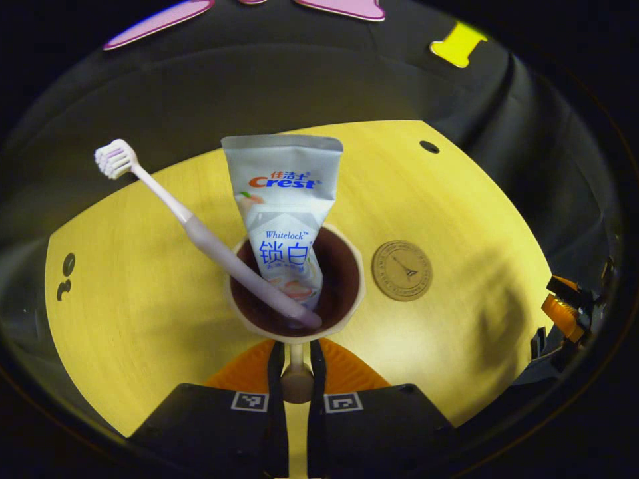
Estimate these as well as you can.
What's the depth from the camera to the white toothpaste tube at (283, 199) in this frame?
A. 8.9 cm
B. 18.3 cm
A

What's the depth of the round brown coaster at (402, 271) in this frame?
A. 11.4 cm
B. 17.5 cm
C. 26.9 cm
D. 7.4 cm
C

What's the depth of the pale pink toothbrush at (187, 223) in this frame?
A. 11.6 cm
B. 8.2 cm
B

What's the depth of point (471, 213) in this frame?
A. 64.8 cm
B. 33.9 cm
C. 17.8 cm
B

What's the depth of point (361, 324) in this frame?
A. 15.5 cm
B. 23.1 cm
B

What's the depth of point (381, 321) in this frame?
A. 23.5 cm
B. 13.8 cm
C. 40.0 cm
A

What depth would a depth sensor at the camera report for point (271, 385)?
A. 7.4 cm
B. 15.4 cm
A

